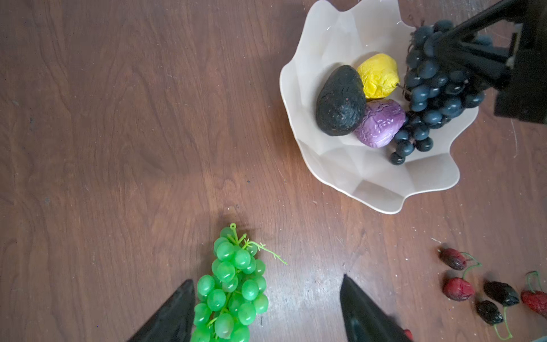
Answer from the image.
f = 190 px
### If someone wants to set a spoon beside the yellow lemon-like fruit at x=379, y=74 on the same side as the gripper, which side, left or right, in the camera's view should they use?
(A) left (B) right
(A)

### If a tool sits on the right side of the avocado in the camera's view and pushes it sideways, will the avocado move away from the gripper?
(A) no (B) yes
(A)

